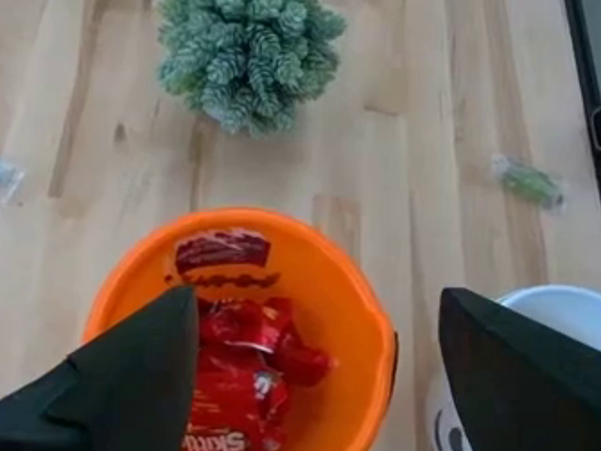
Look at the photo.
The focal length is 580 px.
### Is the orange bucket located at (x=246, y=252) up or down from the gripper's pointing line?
It's down in the gripper's frame.

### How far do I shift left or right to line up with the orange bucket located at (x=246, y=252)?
2.5 centimetres to the left, approximately.

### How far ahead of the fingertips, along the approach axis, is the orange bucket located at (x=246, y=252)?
That'd be 24.6 centimetres.

